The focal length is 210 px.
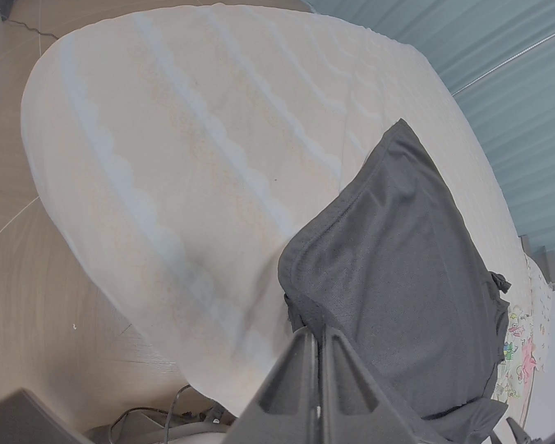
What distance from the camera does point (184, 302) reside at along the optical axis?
0.410 ft

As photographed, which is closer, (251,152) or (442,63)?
(251,152)

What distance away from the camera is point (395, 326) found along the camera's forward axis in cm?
17.2

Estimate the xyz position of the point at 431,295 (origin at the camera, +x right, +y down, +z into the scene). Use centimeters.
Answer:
(18.4, 9.1, 20.9)

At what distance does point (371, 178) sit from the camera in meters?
0.212

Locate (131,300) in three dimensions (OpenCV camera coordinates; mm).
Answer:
(-94, 48, 121)

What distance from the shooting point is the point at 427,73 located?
657mm

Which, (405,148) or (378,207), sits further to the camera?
(405,148)

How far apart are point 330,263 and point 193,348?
0.371 ft

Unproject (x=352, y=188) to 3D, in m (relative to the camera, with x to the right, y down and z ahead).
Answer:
(0.073, -0.033, 0.199)

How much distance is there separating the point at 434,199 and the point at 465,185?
0.950 feet

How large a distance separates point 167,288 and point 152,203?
0.053m

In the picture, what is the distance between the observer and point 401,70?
1.494 feet

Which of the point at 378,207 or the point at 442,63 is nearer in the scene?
the point at 378,207

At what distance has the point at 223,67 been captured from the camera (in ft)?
0.582

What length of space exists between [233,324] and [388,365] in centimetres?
14.3

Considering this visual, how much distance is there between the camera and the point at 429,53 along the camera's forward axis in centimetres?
95.0

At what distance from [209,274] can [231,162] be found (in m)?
0.082

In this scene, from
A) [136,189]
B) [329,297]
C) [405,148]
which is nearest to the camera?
[136,189]

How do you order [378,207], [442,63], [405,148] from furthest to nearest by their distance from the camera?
[442,63] → [405,148] → [378,207]

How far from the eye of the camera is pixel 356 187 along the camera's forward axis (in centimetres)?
20.1

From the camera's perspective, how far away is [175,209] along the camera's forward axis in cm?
13.3

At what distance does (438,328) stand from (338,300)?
0.173 meters
